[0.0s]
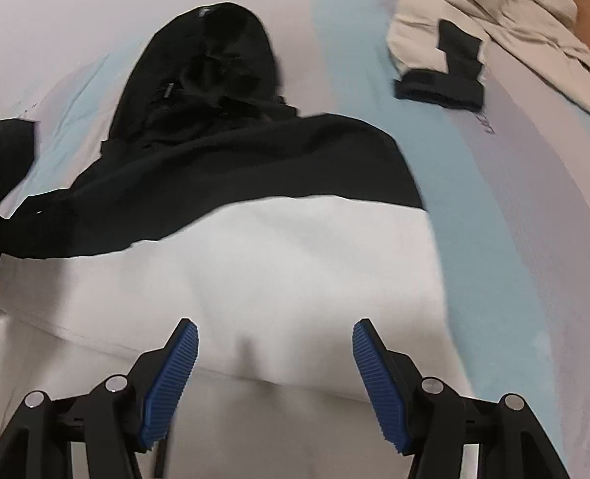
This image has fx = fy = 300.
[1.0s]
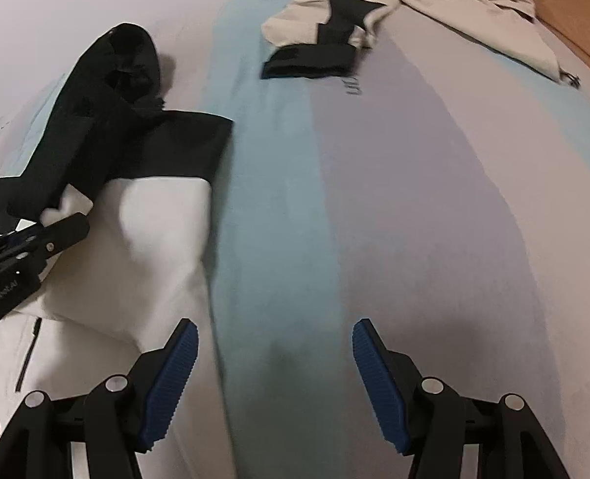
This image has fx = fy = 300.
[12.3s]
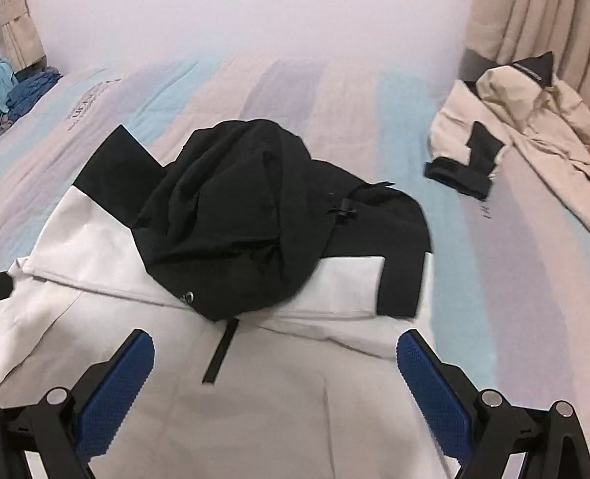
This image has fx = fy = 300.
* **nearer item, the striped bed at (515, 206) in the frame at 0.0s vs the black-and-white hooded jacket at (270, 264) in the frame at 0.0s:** the black-and-white hooded jacket
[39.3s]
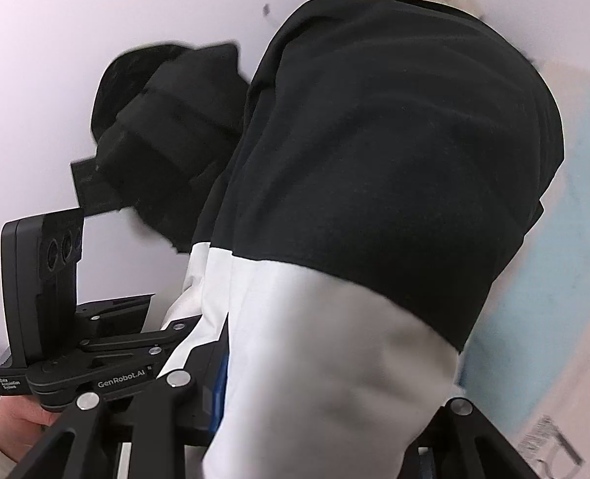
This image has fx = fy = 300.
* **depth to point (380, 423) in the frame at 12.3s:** 211 mm
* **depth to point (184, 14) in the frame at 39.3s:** 541 mm
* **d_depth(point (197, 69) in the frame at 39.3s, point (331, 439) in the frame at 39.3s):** 473 mm
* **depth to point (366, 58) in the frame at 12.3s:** 740 mm
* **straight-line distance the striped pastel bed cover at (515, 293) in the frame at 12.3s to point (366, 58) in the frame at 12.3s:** 731 mm
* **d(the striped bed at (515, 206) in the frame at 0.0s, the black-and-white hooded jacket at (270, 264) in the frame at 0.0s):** 249 mm
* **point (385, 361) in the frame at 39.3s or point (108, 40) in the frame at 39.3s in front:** point (385, 361) in the frame at 39.3s
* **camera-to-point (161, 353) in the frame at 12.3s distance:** 249 mm
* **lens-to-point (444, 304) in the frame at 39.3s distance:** 75 mm
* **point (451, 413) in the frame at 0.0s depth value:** 61 mm
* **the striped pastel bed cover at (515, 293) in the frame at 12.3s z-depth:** 330 mm
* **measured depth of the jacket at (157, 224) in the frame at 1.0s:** 215 mm
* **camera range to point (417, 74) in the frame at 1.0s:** 312 mm
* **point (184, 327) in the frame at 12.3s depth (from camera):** 272 mm
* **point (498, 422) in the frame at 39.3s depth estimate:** 241 mm
